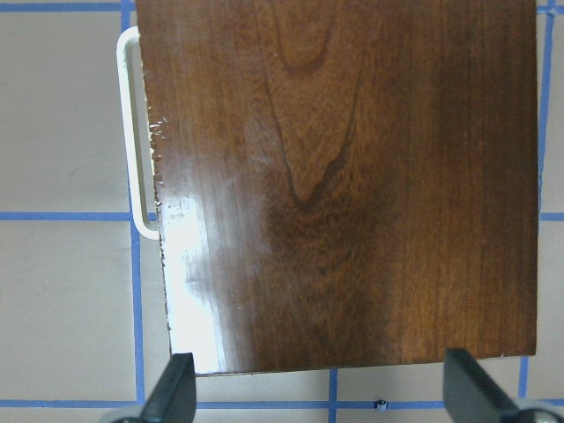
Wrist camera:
**What distance separates the surface at 134,178 from the camera?
A. 0.33m
B. 0.21m**
A. 0.33m

**Is the surface at 217,345 farther from the camera than the surface at 21,122, or is it the other way around?
A. the surface at 217,345
B. the surface at 21,122**
B. the surface at 21,122

**Estimate the distance that separates the surface at 194,35 and the surface at 305,238.
A. 0.42m
B. 0.25m
C. 0.15m**
C. 0.15m

